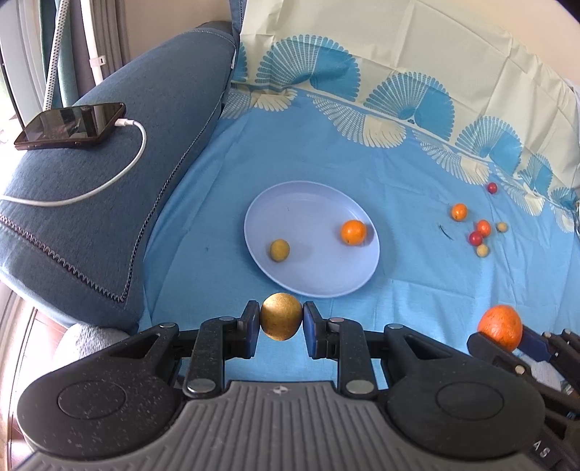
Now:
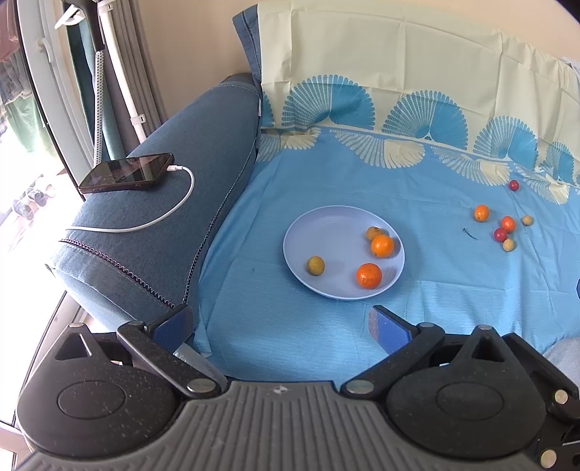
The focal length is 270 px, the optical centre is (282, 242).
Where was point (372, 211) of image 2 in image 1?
[346, 191]
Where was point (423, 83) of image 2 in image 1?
[419, 65]
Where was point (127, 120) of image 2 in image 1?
[86, 60]
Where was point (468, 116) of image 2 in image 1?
[458, 108]
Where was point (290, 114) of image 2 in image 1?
[266, 71]
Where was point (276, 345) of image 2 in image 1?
hidden
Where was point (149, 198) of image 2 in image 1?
[90, 159]
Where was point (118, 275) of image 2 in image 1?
[47, 264]
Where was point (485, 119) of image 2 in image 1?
[474, 115]
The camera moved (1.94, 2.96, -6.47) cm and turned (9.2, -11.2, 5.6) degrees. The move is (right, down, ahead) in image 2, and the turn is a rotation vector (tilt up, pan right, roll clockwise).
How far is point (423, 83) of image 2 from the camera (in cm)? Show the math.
In image 1: (419, 65)
Lens distortion: too large to triangulate
Depth ≈ 57.4 cm
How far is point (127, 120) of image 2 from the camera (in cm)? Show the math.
In image 1: (86, 60)
Lens distortion: too large to triangulate
Depth ≈ 71.3 cm
